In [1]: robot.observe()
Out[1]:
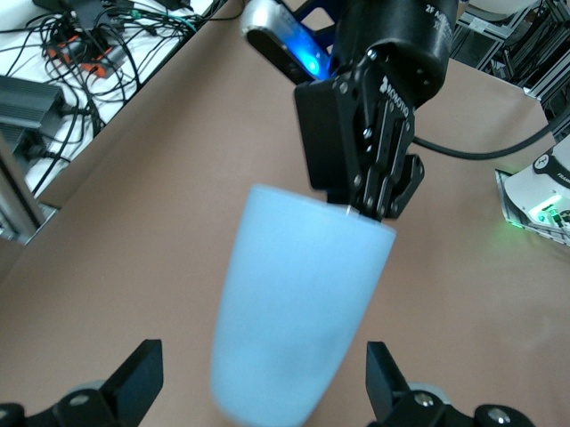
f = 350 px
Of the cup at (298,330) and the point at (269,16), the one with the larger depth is the point at (269,16).
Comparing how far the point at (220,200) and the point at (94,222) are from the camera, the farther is the point at (220,200).
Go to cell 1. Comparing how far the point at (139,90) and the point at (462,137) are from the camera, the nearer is the point at (139,90).
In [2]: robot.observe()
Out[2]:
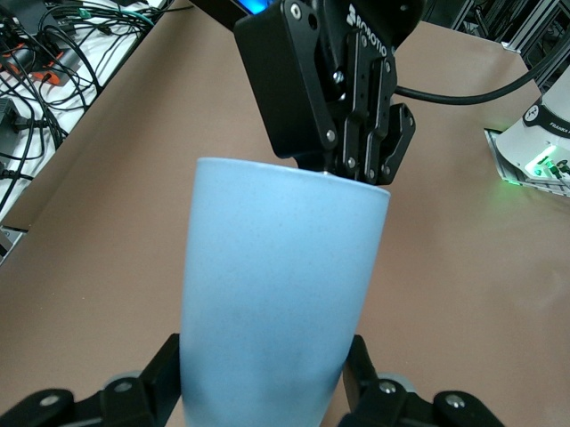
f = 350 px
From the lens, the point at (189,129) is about 70.6 cm away.
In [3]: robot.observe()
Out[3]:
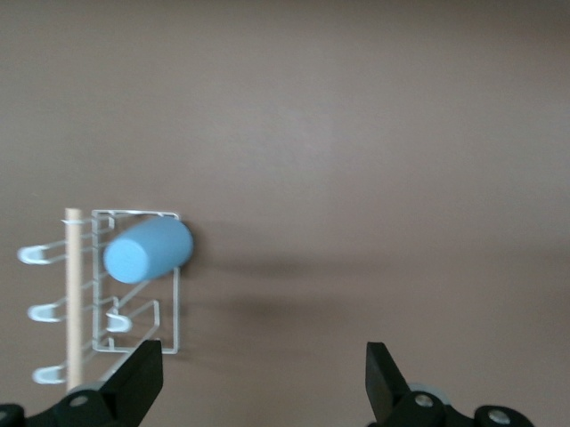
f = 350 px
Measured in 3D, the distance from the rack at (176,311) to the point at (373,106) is 44.7 cm.
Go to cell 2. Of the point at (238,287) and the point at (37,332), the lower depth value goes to the point at (238,287).
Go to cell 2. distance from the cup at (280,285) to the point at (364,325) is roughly 46.8 cm
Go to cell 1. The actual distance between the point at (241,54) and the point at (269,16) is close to 82.9 cm.
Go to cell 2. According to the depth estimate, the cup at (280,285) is 10.4 cm from the camera.
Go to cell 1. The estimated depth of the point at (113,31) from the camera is 79.3 cm.
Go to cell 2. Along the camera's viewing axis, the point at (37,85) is 68.7 cm out.
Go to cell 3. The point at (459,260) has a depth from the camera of 54.7 cm.
